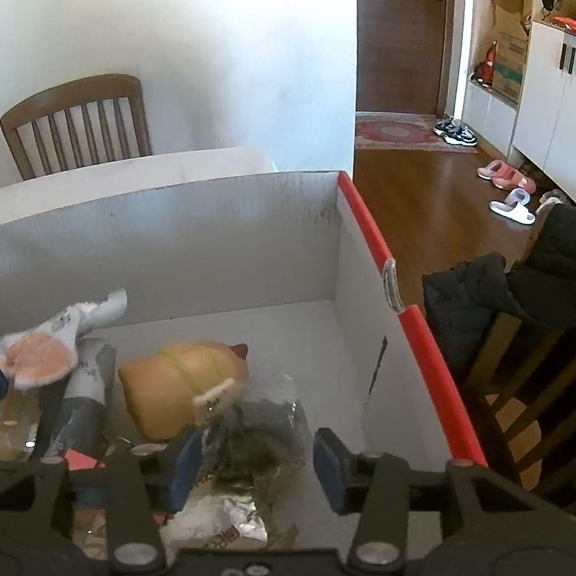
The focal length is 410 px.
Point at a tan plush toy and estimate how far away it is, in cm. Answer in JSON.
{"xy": [180, 389], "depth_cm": 20.8}
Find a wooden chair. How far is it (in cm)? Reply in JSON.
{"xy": [76, 125], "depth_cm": 101.1}
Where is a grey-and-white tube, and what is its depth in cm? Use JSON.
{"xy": [87, 400], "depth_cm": 18.9}
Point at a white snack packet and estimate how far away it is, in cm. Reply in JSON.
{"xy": [40, 358], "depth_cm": 18.4}
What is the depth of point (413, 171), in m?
1.961
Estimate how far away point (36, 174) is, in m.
1.085
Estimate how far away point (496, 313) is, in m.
0.498
